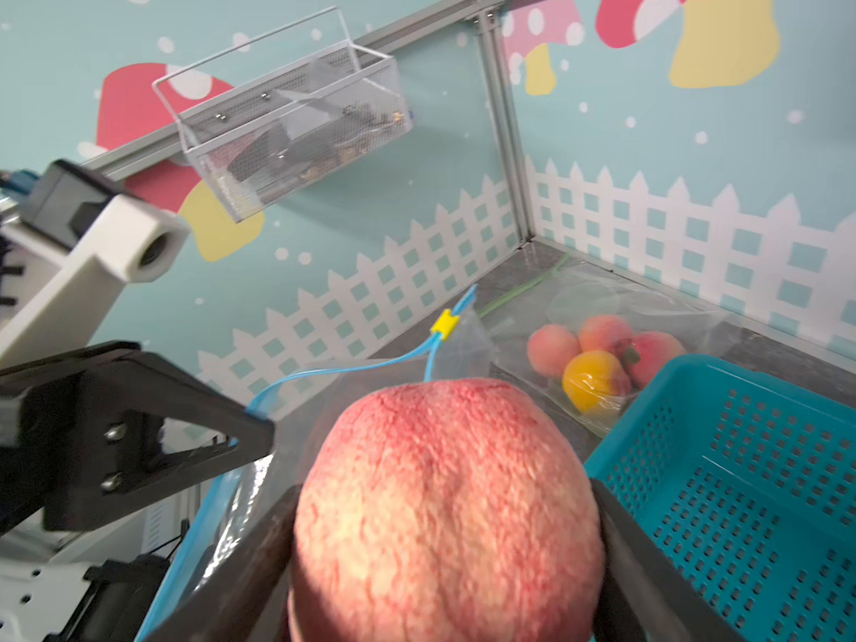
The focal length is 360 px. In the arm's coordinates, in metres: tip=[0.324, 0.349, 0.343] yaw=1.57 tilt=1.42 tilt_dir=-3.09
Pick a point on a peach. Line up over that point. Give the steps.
Peach: pixel (445, 511)
Where the gripper would land: (445, 515)
Error right in the picture ≈ 0.008 m
Error up in the picture ≈ -0.013 m
Picture right, in the arm's axes = (cos(yaw), sin(yaw)) = (cos(1.57), sin(1.57)) = (0.001, 1.000)
Picture up, in the arm's axes = (-sin(yaw), cos(yaw)) = (-1.000, 0.001)
Move = error right * picture right + error up * picture up = 0.008 * (0.001, 1.000) + (-0.013) * (-1.000, 0.001) = (0.013, 0.008) m
Goal = tip + move = (0.324, 0.349) + (0.013, 0.008) = (0.337, 0.357) m
Distance to move = sqrt(0.013^2 + 0.008^2) = 0.015 m
Lined up to begin with (within 0.02 m)? 0.015 < 0.02, so yes
